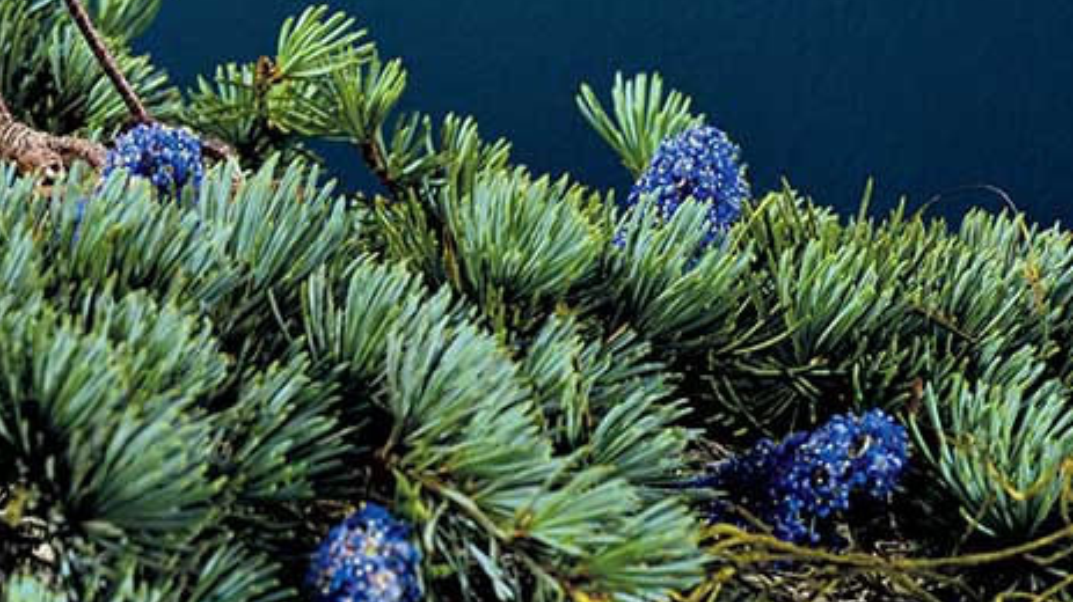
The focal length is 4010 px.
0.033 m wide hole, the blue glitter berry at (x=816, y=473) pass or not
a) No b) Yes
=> b
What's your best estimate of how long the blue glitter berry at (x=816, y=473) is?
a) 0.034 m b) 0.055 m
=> a
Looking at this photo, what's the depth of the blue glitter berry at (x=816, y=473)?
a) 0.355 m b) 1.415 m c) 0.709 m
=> c
